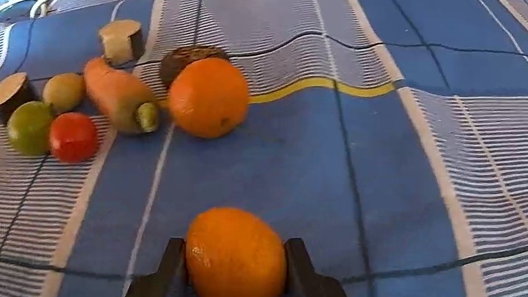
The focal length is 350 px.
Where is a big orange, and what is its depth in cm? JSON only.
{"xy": [234, 254], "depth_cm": 10.3}
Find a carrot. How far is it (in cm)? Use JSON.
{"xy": [121, 95], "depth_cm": 17.9}
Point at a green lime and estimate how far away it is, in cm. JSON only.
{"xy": [29, 123], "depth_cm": 17.8}
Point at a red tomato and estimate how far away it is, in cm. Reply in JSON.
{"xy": [73, 133], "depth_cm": 17.3}
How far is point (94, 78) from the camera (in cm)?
20.4
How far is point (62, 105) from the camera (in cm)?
20.7
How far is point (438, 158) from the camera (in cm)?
14.7
